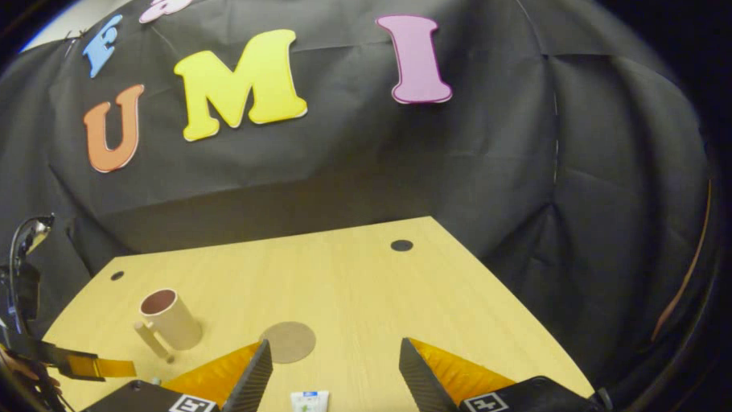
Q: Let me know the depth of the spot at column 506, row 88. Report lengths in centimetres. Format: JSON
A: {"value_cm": 62.5}
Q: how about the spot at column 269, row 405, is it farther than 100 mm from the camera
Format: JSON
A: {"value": true}
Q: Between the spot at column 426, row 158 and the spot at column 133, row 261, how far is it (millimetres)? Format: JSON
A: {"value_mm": 975}
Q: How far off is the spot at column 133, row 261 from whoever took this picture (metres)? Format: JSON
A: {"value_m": 0.600}
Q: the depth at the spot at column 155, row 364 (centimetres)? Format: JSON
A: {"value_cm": 22.6}
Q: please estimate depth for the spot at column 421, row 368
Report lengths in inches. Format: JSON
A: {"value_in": 4.0}
